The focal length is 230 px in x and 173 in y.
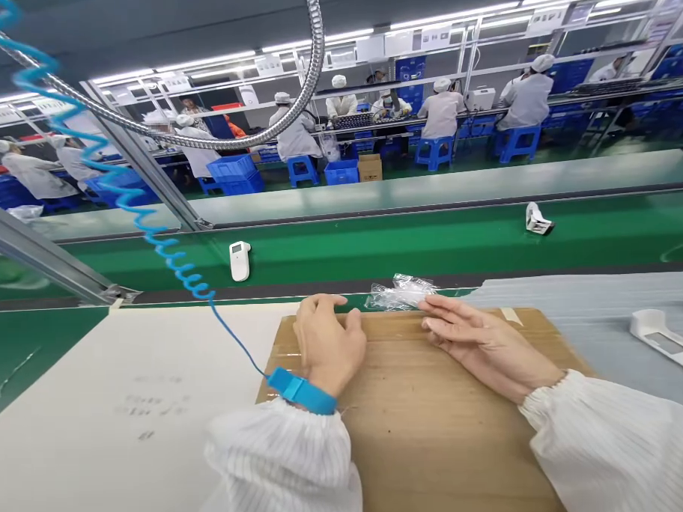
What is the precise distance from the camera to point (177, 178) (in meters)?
5.257

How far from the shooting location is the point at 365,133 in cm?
435.6

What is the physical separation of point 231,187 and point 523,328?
146.74 inches

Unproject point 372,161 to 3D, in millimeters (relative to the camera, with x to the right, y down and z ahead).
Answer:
(391, -1574, 2912)

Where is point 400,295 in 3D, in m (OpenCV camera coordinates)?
(0.094, 0.082, 0.374)

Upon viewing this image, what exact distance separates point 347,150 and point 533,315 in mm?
4569

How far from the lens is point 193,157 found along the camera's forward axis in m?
3.531

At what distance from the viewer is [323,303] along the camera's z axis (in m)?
0.301

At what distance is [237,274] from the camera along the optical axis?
482mm

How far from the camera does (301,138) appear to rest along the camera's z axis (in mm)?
3007

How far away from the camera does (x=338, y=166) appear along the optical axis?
2.959 m

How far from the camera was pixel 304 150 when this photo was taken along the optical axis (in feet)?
10.380

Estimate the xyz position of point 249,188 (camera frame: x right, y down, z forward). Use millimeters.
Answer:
(-1347, -1312, 3355)

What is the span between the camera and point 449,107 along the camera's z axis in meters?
2.721
